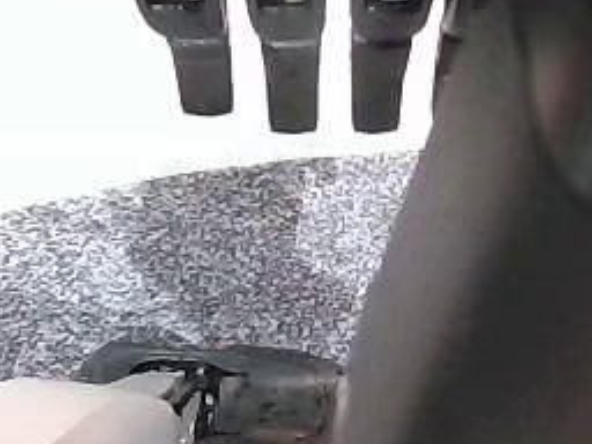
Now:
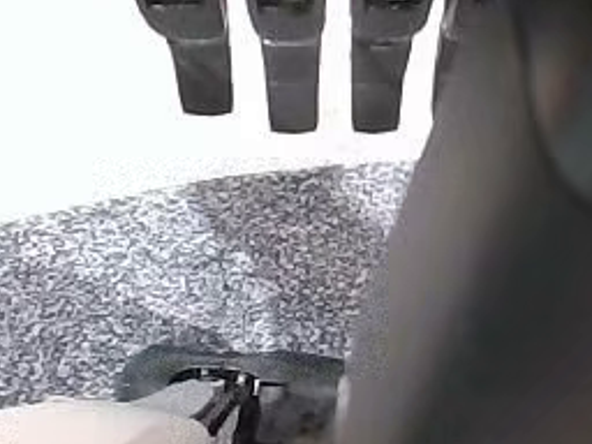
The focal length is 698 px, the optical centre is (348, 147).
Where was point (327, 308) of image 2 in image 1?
[283, 299]
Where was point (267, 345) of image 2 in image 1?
[225, 338]
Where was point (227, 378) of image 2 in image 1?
[187, 368]
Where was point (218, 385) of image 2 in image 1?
[178, 375]
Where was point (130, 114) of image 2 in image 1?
[83, 114]
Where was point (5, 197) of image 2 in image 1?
out of view
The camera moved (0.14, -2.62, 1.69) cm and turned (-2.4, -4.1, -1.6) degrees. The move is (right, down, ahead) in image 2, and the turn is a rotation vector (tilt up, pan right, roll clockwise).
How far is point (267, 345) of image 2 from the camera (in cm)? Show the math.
In image 1: (225, 338)
Lens distortion: small
Without the rotation = (225, 338) rotated by (2.4, 4.1, 1.6) degrees = (272, 302)
Disparity in y = 302 − 345 = -43 px
Pixels from centre = 302 − 147 = 155 px
Depth = (focal length × move down − pixels from centre × move ahead) ÷ disparity = (698 × (-2.62) − 155 × 1.69) ÷ (-43) = (-1828.76 − 261.95) ÷ (-43) = -2090.71 ÷ (-43) = 48.6 cm
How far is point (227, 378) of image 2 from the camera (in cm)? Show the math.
In image 1: (187, 368)
Lens distortion: small
Without the rotation = (187, 368) rotated by (2.4, 4.1, 1.6) degrees = (235, 330)
Disparity in y = 330 − 378 = -48 px
Pixels from centre = 330 − 147 = 183 px
Depth = (focal length × move down − pixels from centre × move ahead) ÷ disparity = (698 × (-2.62) − 183 × 1.69) ÷ (-48) = (-1828.76 − 309.27) ÷ (-48) = -2138.03 ÷ (-48) = 44.5 cm
